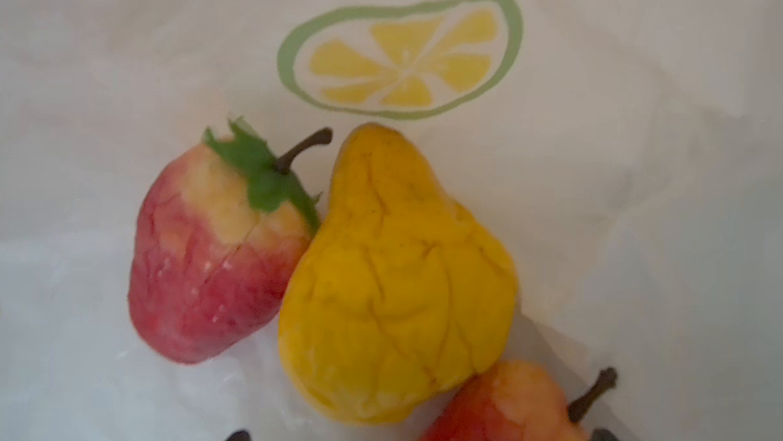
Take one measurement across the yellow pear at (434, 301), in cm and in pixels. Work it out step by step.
Actual size ≈ 6.0 cm
Edge pixels: (306, 251), (508, 331)
Apparent size = √((508 − 306)² + (331 − 251)²) = 217 px
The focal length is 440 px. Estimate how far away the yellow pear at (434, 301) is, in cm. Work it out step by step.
Distance = focal length × actual size / apparent size = 440 × 6.0 / 217 = 12.2 cm
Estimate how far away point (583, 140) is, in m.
0.185
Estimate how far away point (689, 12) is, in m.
0.207
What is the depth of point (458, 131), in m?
0.185
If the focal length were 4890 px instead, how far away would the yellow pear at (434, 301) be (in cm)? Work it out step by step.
Distance = focal length × actual size / apparent size = 4890 × 6.0 / 217 = 135.2 cm
